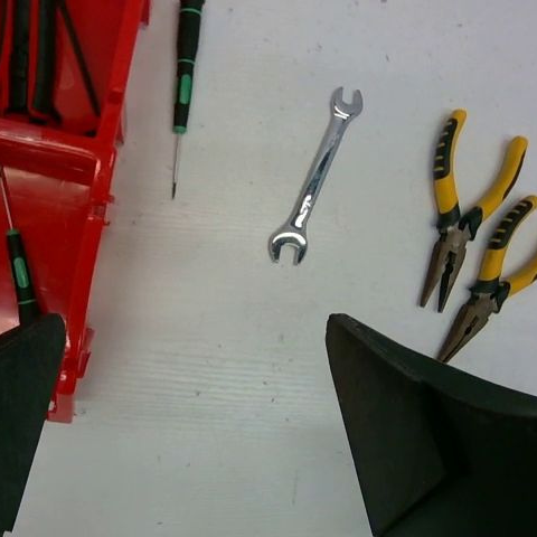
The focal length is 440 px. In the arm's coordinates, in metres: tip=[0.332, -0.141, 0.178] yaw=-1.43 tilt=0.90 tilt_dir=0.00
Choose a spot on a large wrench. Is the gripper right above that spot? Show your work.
Large wrench: at (291, 234)
Where the gripper would land: (162, 297)
Offset right in the picture: about 0.099 m
Offset up in the picture: about 0.048 m
Picture right, in the arm's axes = (cos(yaw), sin(yaw)) = (cos(-1.43), sin(-1.43)) = (0.140, -0.990)
Picture up, in the arm's axes = (-sin(yaw), cos(yaw)) = (0.990, 0.140)
Move = offset right * picture right + offset up * picture up = 0.099 * (0.140, -0.990) + 0.048 * (0.990, 0.140) = (0.061, -0.091) m
New position = tip + move = (0.332, -0.141) + (0.061, -0.091) = (0.393, -0.232) m
Distance to move = sqrt(0.061^2 + (-0.091)^2) = 0.110 m
Lined up (within 0.02 m)? 0.110 >= 0.02, so no
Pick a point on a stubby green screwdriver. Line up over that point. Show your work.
Stubby green screwdriver: at (191, 34)
Where the gripper would land: (162, 297)
Offset right in the picture: about 0.020 m
Offset up in the picture: about 0.192 m
Picture right, in the arm's axes = (cos(yaw), sin(yaw)) = (cos(-1.43), sin(-1.43)) = (0.140, -0.990)
Picture up, in the arm's axes = (-sin(yaw), cos(yaw)) = (0.990, 0.140)
Move = offset right * picture right + offset up * picture up = 0.020 * (0.140, -0.990) + 0.192 * (0.990, 0.140) = (0.193, 0.007) m
New position = tip + move = (0.332, -0.141) + (0.193, 0.007) = (0.525, -0.134) m
Distance to move = sqrt(0.193^2 + 0.007^2) = 0.193 m
Lined up before the move (within 0.02 m)? 0.193 >= 0.02, so no
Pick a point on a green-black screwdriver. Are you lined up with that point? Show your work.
Green-black screwdriver: at (27, 304)
Where the gripper would land: (162, 297)
Offset right in the picture: about -0.092 m
Offset up in the picture: about -0.003 m
Picture right, in the arm's axes = (cos(yaw), sin(yaw)) = (cos(-1.43), sin(-1.43)) = (0.140, -0.990)
Picture up, in the arm's axes = (-sin(yaw), cos(yaw)) = (0.990, 0.140)
Move = offset right * picture right + offset up * picture up = -0.092 * (0.140, -0.990) + (-0.003) * (0.990, 0.140) = (-0.016, 0.091) m
New position = tip + move = (0.332, -0.141) + (-0.016, 0.091) = (0.316, -0.050) m
Distance to move = sqrt((-0.016)^2 + 0.091^2) = 0.092 m
Lined up (within 0.02 m)? 0.092 >= 0.02, so no
